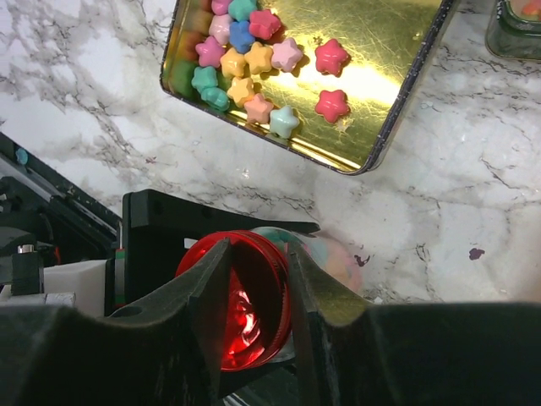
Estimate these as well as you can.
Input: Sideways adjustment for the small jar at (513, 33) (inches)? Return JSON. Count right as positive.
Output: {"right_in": 5.0}
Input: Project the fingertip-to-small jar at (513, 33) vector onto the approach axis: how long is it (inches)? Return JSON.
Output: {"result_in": 3.6}
